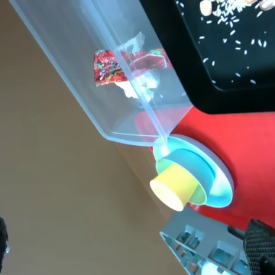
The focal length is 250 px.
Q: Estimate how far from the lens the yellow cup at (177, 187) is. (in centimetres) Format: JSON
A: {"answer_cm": 43}
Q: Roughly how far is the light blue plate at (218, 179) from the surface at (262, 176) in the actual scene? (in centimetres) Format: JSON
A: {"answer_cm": 9}
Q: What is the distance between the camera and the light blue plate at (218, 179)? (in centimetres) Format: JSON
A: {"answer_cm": 46}
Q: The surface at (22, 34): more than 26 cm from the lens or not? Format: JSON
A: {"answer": true}
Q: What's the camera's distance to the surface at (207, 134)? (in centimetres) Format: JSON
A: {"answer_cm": 41}
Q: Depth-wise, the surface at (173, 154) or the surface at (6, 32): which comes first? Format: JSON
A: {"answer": "surface at (173, 154)"}
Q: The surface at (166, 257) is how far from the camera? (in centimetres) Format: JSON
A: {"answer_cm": 88}
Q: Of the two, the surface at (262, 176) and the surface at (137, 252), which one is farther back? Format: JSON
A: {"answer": "surface at (137, 252)"}
